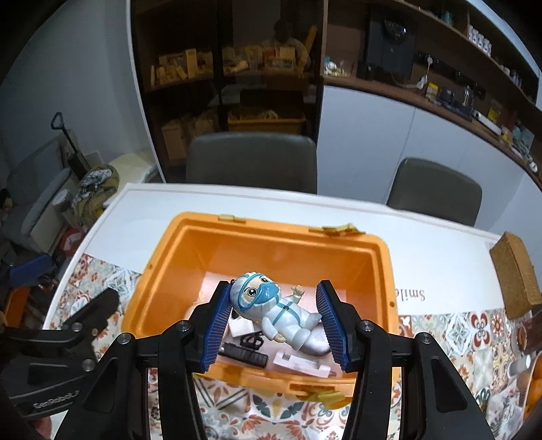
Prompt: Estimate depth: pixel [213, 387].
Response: 24.8 centimetres

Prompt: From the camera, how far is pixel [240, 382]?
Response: 14.7 centimetres

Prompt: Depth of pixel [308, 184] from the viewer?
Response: 56.6 centimetres

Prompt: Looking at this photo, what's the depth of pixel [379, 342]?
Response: 6.2 centimetres

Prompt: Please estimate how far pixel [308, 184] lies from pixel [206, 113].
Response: 81.0 centimetres

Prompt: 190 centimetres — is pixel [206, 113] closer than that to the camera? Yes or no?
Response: yes

